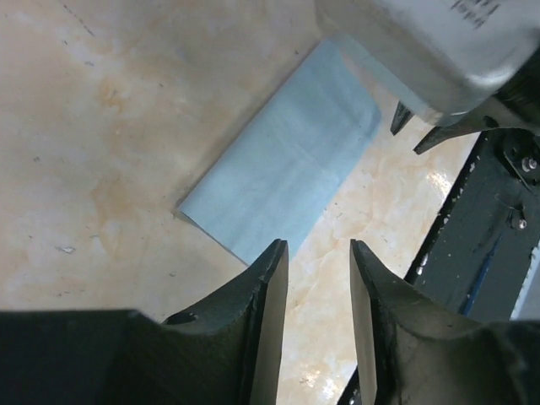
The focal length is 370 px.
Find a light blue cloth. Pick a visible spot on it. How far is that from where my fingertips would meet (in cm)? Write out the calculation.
Where the fingertips would meet: at (318, 250), depth ~ 14.9 cm
Light blue cloth: at (258, 200), depth ~ 20.5 cm
Ahead = object depth - fingertip depth = 20.5 - 14.9 = 5.6 cm
Right of the fingertips ~ -3.3 cm
Down from the fingertips ~ -2.1 cm
Distance = sqrt(ahead**2 + right**2 + down**2) = sqrt(5.6**2 + (-3.3)**2 + (-2.1)**2) = 6.8 cm
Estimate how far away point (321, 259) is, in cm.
22.6
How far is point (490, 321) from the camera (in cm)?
30.3
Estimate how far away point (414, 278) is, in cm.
26.6
